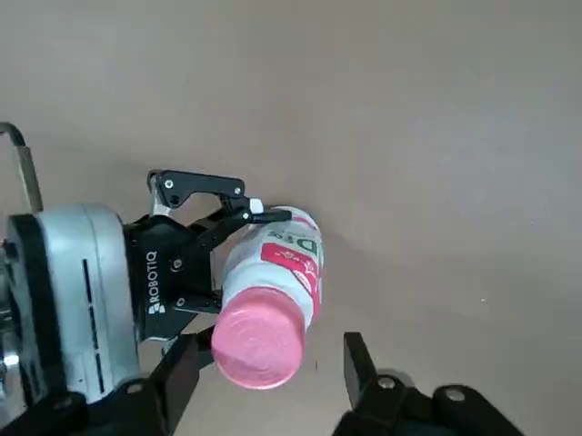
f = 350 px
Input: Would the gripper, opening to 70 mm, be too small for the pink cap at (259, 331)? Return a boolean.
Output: false
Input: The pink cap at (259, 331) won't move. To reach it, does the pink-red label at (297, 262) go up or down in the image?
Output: down
